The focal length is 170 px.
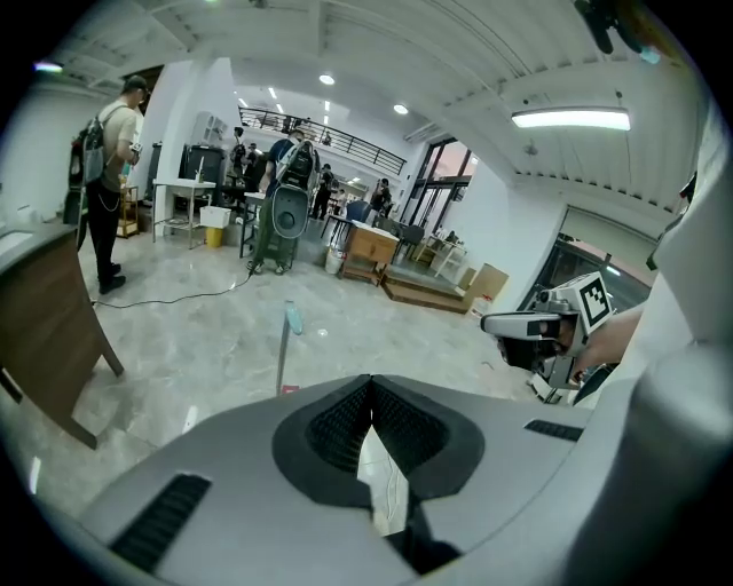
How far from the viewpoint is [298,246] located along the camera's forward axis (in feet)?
7.411

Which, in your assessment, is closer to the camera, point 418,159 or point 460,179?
point 460,179

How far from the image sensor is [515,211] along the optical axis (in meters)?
2.340

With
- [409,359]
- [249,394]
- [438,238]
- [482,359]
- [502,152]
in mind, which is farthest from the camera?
[438,238]

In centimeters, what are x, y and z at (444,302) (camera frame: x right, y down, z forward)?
(124.9, 19.6, 260.6)

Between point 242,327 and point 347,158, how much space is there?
6.595 m

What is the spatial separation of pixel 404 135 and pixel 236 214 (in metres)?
6.768

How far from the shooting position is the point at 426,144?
16.860ft

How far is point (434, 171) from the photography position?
16.503 feet

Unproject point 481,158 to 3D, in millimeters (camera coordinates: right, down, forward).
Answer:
(2016, -2314, 2253)

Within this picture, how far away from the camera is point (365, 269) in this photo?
2577 millimetres

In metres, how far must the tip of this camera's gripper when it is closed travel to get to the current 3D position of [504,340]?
0.211

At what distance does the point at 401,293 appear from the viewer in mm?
2335

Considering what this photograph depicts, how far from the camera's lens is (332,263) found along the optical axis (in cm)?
227.4

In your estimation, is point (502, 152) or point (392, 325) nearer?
point (392, 325)

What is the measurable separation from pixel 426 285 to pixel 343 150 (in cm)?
582.7

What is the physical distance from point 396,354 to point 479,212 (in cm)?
351.0

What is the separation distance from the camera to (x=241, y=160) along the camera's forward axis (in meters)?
2.010

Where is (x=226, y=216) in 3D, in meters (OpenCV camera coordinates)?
(-1.682, -0.886, 1.654)

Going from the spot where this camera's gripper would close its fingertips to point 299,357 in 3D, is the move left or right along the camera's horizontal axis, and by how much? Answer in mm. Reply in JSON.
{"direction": "left", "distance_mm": 430}

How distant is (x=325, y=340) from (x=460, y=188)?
5.120 m

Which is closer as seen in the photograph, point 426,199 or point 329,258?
point 329,258

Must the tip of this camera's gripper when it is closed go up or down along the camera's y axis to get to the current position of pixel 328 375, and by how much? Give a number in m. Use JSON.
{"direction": "down", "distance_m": 0.468}

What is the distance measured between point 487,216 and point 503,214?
35.1cm

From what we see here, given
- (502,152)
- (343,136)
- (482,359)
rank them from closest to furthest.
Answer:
(482,359), (502,152), (343,136)

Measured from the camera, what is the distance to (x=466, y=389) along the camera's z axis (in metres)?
1.214

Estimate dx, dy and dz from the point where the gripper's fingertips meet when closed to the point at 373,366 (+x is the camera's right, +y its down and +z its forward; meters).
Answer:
(0.047, 0.490, 1.057)
